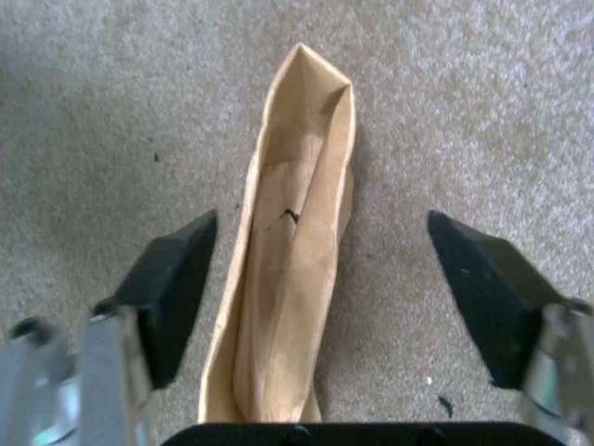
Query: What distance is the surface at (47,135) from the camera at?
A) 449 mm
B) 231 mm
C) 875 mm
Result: B) 231 mm
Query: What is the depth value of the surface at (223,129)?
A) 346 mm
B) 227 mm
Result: B) 227 mm
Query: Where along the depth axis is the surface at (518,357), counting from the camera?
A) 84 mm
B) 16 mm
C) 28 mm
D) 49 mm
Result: A) 84 mm
